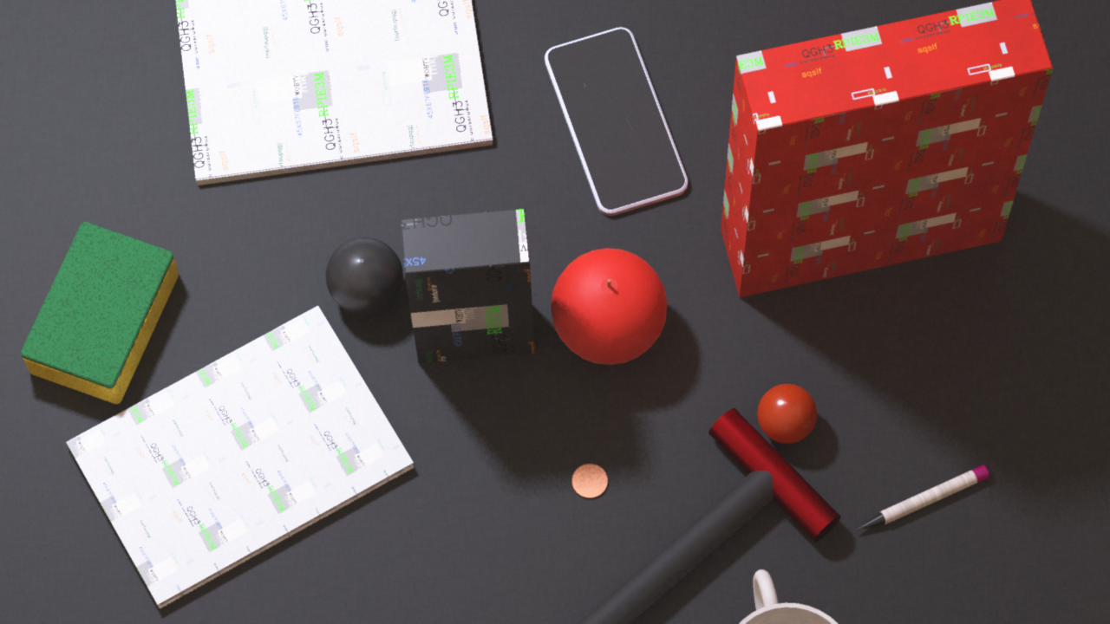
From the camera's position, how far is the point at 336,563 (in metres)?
2.23

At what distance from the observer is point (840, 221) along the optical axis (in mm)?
2209

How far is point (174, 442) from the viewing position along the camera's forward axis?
2.25 m

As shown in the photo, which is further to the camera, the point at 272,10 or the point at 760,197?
the point at 272,10

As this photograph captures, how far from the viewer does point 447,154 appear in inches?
92.42

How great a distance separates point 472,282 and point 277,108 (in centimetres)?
28.5

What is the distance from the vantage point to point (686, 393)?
7.457 feet

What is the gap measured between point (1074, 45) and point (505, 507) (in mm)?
567

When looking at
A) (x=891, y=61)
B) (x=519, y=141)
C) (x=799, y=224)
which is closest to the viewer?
(x=891, y=61)

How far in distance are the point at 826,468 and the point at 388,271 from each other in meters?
0.35

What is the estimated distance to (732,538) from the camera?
7.318 feet

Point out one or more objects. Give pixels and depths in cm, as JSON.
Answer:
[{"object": "coin", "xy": [590, 481], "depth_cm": 224.6}, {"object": "book", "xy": [328, 83], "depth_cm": 236.0}]

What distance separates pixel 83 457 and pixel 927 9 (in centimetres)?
72.3

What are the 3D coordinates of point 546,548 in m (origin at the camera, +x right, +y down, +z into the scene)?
(-0.006, 0.169, 2.230)

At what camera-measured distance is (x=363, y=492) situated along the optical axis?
2.25 m

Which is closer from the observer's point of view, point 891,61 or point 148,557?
point 891,61

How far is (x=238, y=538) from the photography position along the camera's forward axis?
2.22 meters

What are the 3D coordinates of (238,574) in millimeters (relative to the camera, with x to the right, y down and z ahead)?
(-226, 187, 2226)
